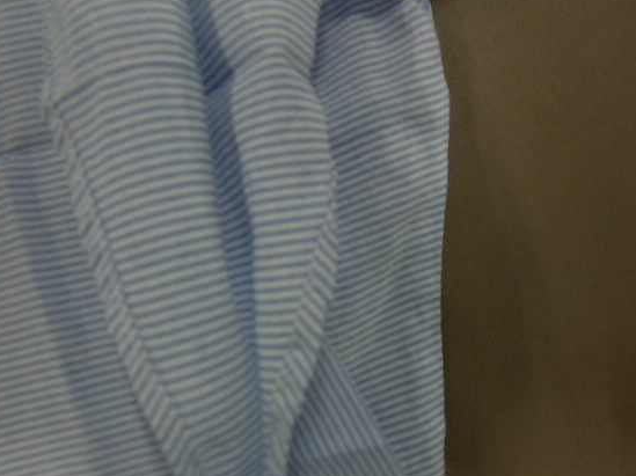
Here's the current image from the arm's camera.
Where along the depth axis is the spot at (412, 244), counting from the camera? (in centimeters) 16.2 cm
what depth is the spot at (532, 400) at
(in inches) 6.5 in
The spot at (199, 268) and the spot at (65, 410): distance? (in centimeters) 6.4 cm
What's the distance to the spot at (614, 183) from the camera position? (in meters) 0.168 m
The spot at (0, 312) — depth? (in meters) 0.155 m
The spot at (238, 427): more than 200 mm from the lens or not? nope
